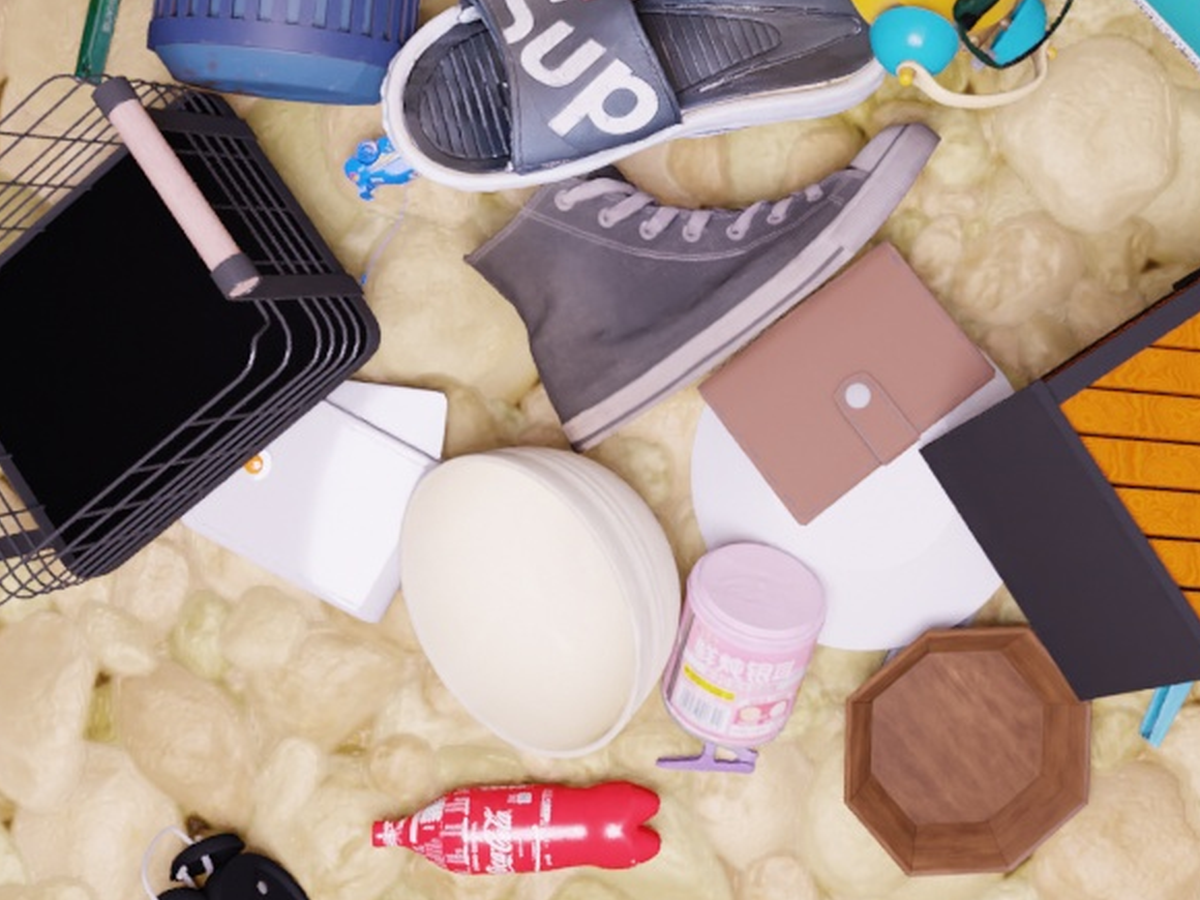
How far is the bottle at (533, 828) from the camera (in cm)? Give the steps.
Opposite edges: (369, 837), (652, 826)
Actual size across the line of sight ~ 13.9 cm
Size in the image = sqrt((652 - 369)**2 + (837 - 826)**2) = 283 px
Focal length ~ 1900 px
Distance = focal length * actual size / size in the image = 1900 * 13.9 / 283 = 93.3 cm
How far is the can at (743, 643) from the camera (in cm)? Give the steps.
Opposite edges: (762, 543), (713, 771)
Actual size across the line of sight ~ 11.3 cm
Size in the image = sqrt((762 - 713)**2 + (771 - 543)**2) = 233 px
Distance = focal length * actual size / size in the image = 1900 * 11.3 / 233 = 92.1 cm
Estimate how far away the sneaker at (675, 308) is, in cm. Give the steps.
Opposite edges: (538, 378), (937, 134)
Actual size across the line of sight ~ 23.0 cm
Size in the image = sqrt((937 - 538)**2 + (378 - 134)**2) = 468 px
Distance = focal length * actual size / size in the image = 1900 * 23.0 / 468 = 93.4 cm
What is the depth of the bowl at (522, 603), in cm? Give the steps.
Opposite edges: (546, 448), (546, 758)
Actual size across the line of sight ~ 14.9 cm
Size in the image = 758 - 448 = 310 px
Distance = focal length * actual size / size in the image = 1900 * 14.9 / 310 = 91.3 cm
